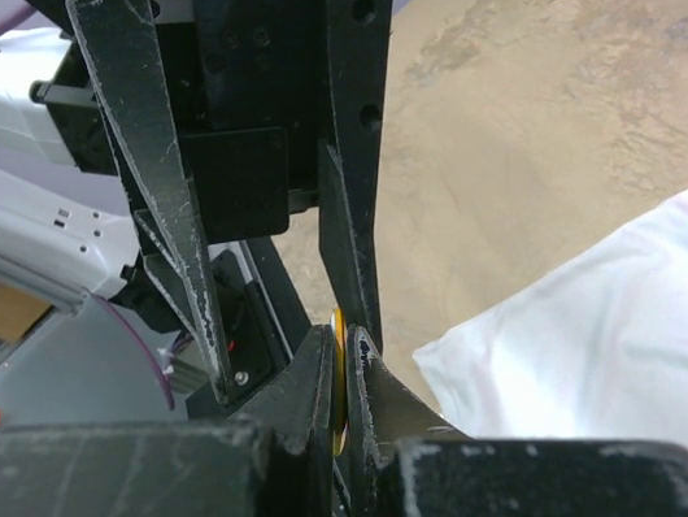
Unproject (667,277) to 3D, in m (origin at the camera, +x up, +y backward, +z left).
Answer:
(-0.013, -0.344, -0.221)

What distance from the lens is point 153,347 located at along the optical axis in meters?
0.63

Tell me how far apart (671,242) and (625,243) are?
2.9 cm

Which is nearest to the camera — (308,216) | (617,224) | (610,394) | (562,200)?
(610,394)

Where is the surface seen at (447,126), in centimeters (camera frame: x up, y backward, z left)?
(13.8, -53.8, -10.8)

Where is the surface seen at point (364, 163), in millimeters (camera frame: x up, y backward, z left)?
(31, -166, -6)

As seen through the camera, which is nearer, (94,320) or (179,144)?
(179,144)

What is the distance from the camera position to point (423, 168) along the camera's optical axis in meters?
0.53

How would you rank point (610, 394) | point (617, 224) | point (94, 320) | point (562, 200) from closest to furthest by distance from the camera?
point (610, 394), point (617, 224), point (562, 200), point (94, 320)

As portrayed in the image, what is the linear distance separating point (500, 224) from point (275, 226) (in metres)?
0.29

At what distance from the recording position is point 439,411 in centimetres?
39.1

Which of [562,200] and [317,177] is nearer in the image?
[317,177]

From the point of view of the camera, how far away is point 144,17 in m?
0.14

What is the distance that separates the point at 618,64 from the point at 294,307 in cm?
38.2

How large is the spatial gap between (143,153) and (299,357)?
3.03 inches

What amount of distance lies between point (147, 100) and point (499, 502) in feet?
0.47

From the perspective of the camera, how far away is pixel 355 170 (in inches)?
6.48

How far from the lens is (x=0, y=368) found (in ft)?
2.77

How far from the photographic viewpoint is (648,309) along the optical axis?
0.34 meters

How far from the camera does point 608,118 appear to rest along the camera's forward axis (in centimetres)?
43.4

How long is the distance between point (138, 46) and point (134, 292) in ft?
1.15

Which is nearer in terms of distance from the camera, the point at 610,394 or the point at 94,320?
the point at 610,394

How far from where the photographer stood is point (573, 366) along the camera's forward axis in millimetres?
351
